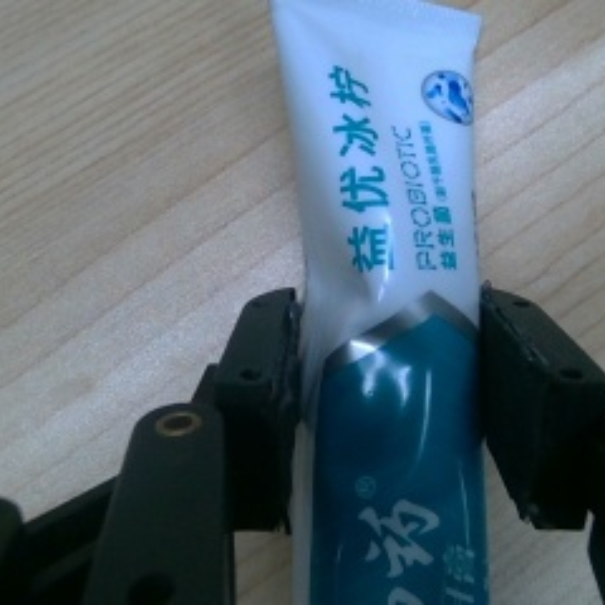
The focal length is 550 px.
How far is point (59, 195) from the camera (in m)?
0.118
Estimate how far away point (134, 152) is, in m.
0.119
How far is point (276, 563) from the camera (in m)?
0.111
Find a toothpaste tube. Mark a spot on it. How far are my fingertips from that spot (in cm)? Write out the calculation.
Where the fingertips would meet: pixel (374, 338), depth ≈ 11.4 cm
Toothpaste tube: pixel (374, 54), depth ≈ 8.8 cm
Ahead = object depth - fingertip depth = 8.8 - 11.4 = -2.6 cm
Right of the fingertips ≈ -0.2 cm
Down from the fingertips ≈ -4.7 cm
Distance = √(ahead² + right² + down²) = √((-2.6)² + (-0.2)² + (-4.7)²) = 5.4 cm
